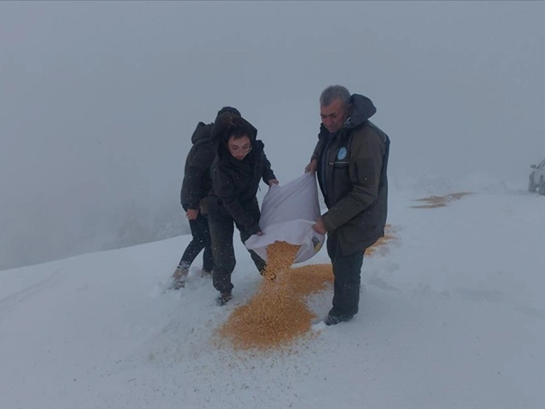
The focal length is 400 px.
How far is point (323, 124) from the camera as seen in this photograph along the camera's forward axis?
3.21 metres

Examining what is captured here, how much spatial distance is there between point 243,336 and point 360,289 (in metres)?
1.30

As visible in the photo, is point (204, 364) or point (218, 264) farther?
point (218, 264)

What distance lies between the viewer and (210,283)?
4.37 meters

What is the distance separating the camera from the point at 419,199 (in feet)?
41.0

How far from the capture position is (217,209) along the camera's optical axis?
372 centimetres

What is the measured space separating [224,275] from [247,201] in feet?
2.50

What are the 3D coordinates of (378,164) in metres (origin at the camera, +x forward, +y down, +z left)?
(2.95, -0.30, -0.78)

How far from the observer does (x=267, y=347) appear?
308 cm

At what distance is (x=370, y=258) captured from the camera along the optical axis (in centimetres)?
486

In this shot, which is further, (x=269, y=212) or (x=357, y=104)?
(x=269, y=212)

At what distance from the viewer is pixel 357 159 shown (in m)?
2.87

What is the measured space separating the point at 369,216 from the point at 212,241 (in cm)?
155

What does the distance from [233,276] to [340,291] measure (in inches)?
65.4

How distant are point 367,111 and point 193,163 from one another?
5.73 feet

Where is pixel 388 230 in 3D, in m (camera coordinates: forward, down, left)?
(6.46, 0.43, -1.87)

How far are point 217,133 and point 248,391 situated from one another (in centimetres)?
196

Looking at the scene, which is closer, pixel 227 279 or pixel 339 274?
pixel 339 274

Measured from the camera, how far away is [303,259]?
3528mm

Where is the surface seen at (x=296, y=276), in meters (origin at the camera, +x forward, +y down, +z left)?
(4.02, 0.72, -0.24)

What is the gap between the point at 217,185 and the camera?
3.42 metres
